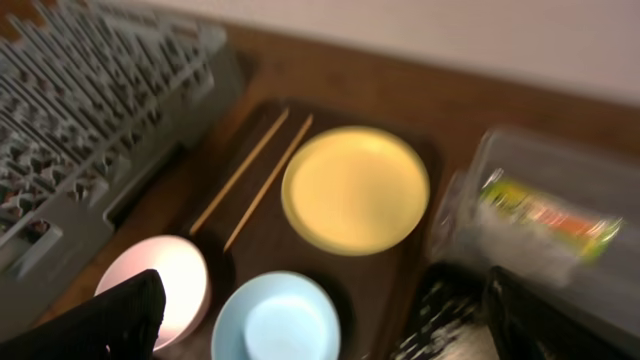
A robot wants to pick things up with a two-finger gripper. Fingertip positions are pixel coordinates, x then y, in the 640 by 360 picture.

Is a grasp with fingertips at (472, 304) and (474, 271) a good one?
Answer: Yes

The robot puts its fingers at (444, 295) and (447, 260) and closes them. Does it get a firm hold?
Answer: Yes

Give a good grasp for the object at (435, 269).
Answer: [[418, 265], [485, 290]]

